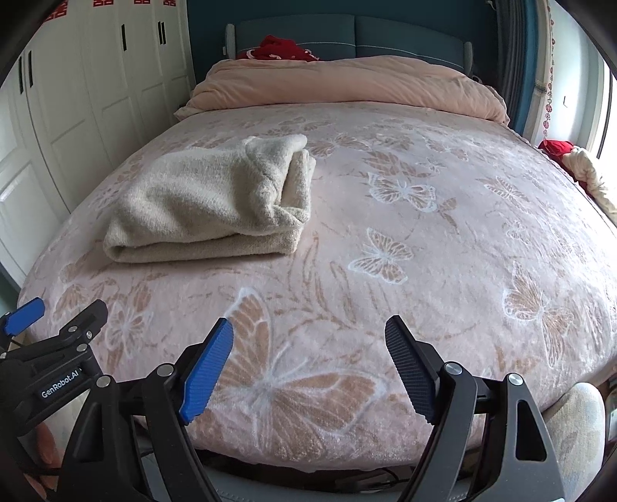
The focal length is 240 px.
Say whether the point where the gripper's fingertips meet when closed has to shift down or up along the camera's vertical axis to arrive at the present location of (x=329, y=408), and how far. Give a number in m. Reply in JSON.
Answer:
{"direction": "down", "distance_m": 0.070}

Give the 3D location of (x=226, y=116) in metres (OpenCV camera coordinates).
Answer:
(-0.311, -0.542, 0.745)

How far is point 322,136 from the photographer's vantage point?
51.6 centimetres

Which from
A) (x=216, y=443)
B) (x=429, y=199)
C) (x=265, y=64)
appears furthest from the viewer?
(x=265, y=64)

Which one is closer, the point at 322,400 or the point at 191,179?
the point at 322,400

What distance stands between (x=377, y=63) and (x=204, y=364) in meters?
1.544

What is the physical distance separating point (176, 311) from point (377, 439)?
20.6cm

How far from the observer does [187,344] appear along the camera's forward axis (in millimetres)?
181

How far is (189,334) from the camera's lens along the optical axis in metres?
0.188

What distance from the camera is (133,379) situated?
15.7 cm

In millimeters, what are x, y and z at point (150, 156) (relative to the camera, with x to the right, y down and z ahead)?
(-450, -291, 520)

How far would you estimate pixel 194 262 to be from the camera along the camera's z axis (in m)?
0.246

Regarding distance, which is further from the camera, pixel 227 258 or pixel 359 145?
pixel 359 145

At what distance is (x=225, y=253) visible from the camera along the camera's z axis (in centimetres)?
24.1

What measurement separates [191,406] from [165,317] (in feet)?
0.557

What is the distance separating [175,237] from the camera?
223 millimetres

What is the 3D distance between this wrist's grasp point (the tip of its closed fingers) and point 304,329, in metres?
0.067

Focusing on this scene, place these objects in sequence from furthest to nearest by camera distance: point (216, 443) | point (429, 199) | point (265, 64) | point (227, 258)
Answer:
1. point (265, 64)
2. point (429, 199)
3. point (227, 258)
4. point (216, 443)

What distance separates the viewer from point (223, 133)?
58.2 centimetres

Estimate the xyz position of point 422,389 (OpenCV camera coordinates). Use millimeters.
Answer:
(41, 47, 72)

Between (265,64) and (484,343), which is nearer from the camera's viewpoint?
(484,343)

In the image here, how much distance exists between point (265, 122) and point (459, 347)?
726 mm

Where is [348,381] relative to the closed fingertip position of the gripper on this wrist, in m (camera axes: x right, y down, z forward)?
(0.028, 0.054, 0.033)

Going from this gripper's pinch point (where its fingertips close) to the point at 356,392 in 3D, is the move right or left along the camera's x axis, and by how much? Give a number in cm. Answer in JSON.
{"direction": "right", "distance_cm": 3.4}

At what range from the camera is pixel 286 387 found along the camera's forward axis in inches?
6.33

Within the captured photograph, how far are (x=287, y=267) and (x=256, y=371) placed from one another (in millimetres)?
108

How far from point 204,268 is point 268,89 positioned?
0.914m
